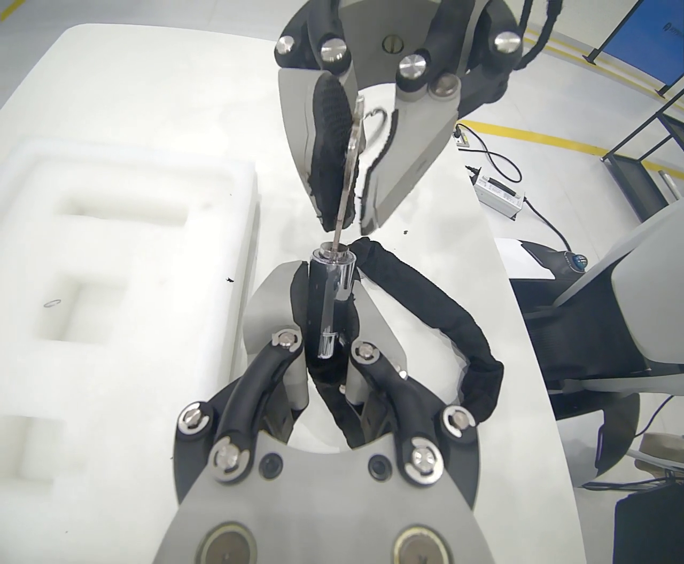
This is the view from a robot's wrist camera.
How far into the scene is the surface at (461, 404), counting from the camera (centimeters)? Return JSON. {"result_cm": 21.6}
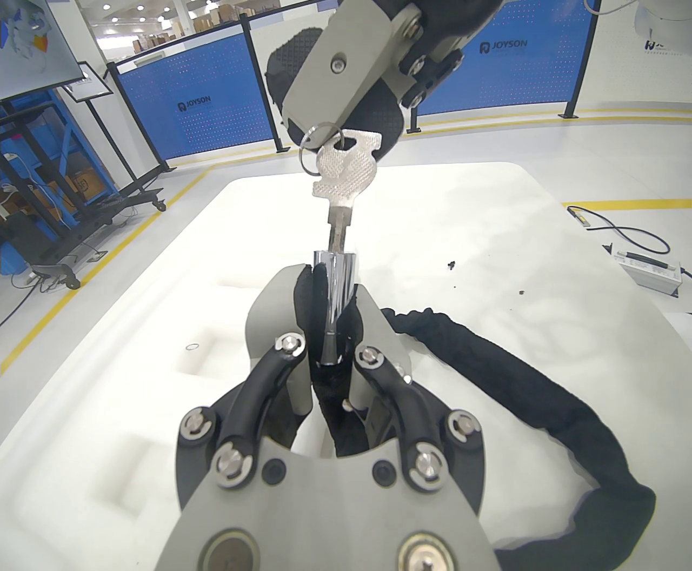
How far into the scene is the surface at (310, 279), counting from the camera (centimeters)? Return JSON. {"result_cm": 11.5}
